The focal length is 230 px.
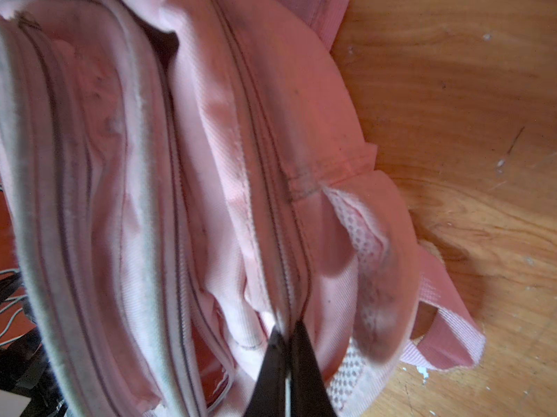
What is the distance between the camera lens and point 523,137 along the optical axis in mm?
96

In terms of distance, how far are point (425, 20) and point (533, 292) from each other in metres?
0.132

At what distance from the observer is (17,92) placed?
7.7 centimetres

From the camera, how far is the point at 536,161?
0.316 feet

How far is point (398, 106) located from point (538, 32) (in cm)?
5.4

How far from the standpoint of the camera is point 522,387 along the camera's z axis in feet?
0.401

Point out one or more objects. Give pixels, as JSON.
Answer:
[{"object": "student bag", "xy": [216, 181]}]

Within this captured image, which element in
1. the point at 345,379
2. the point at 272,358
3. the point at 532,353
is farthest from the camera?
the point at 532,353

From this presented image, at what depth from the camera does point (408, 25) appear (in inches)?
4.17

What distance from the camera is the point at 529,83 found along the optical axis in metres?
0.091

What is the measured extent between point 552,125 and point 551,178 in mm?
21

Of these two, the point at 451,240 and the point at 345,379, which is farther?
the point at 451,240

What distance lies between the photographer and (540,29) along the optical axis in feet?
0.282

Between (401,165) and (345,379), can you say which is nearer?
(345,379)

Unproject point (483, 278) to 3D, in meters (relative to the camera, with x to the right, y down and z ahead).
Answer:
(0.107, 0.034, 0.118)

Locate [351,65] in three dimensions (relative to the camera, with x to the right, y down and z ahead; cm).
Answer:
(3.9, -7.2, 12.2)

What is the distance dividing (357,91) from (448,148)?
5.4cm

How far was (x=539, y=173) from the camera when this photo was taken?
0.097 m
